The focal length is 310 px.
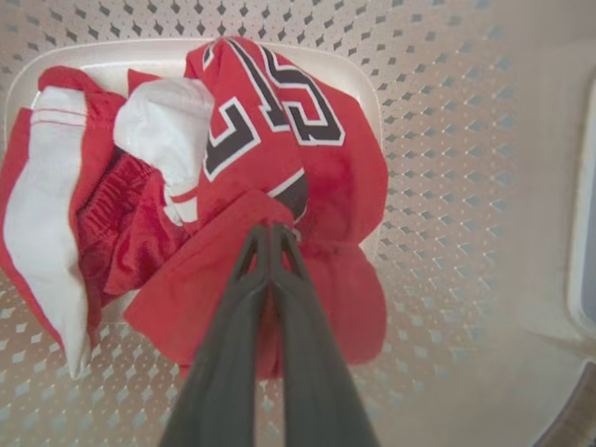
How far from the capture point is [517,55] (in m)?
0.136

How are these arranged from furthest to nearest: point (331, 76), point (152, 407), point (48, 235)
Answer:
point (331, 76), point (152, 407), point (48, 235)

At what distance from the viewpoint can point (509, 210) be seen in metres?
0.160

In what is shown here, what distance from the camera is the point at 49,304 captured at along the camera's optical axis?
0.475 ft

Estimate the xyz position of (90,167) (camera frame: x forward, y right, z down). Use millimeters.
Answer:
(147, -106, -28)

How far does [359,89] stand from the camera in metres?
0.225

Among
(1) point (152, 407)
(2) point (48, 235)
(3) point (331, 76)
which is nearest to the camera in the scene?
(2) point (48, 235)

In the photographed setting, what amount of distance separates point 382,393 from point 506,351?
6.5 centimetres

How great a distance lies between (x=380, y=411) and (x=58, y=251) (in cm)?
17.8

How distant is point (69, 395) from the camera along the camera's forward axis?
0.157 meters

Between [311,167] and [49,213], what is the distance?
136 millimetres

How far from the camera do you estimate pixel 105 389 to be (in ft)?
0.549

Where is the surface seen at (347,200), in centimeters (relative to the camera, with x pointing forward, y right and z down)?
(19.4, 3.1, -1.5)

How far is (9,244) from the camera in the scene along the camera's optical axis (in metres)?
0.126

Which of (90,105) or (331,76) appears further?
(331,76)

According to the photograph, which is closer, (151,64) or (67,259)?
(67,259)

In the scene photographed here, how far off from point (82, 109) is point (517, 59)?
213mm

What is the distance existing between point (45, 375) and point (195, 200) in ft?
0.425

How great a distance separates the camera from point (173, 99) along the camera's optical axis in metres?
0.150

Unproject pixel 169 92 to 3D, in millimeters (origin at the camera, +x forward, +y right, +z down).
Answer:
(151, -66, -68)

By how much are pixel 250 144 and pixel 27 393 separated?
6.77 inches

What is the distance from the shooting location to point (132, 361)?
18.8 cm
